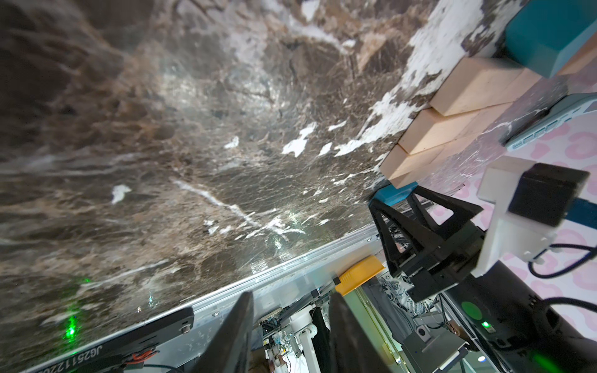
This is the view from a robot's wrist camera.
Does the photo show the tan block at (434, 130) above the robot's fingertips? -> Yes
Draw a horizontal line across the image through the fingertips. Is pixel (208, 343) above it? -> No
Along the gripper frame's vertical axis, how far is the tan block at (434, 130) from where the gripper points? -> Up by 54 millimetres
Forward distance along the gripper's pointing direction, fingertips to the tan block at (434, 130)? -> ~87 millimetres
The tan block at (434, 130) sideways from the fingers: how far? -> Right by 102 millimetres
